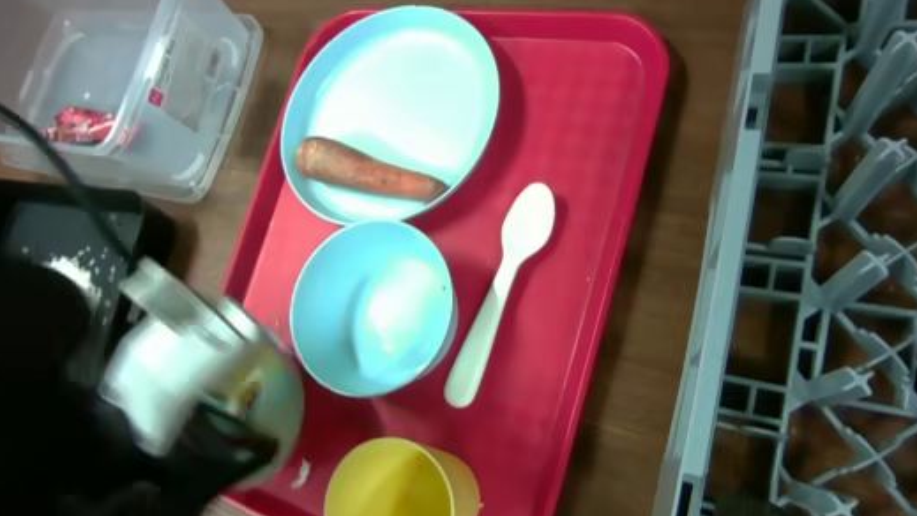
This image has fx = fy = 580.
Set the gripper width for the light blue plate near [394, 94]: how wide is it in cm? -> 18.3
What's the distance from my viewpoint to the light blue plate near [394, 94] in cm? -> 45.9
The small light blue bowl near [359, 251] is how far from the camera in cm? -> 41.2
